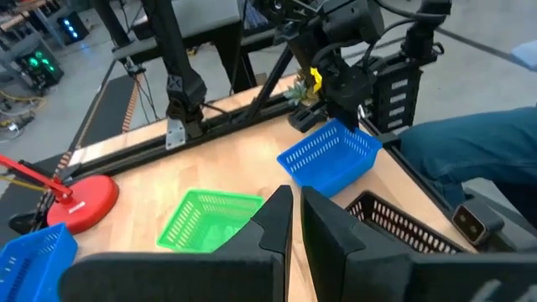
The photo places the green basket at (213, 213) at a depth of 50.0 cm.
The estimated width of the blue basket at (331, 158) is 15.3 cm.
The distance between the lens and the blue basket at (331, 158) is 52.9 cm.
